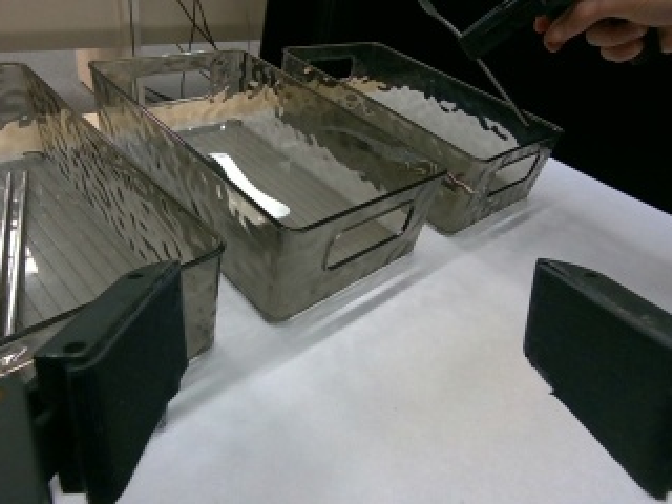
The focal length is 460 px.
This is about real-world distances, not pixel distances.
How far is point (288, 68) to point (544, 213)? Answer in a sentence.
A straight line from point (288, 68) to point (544, 213) would be 30.9 centimeters long.
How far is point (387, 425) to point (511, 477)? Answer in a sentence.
A straight line from point (387, 425) to point (511, 477) would be 6.9 centimeters long.
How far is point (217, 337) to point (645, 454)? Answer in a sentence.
A straight line from point (217, 337) to point (645, 454) would be 23.5 centimeters long.
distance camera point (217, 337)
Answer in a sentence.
Measured from the camera, point (217, 337) is 27.2 centimeters away.
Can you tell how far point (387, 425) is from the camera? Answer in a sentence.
From the viewpoint of this photo, point (387, 425) is 25.0 centimeters away.
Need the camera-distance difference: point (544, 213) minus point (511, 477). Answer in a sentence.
How much farther point (544, 213) is than point (511, 477) from the camera: 23.3 centimeters.
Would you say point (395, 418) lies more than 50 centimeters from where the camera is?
Nope
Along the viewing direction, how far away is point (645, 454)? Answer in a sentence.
In camera coordinates, point (645, 454) has a depth of 7.0 centimeters.
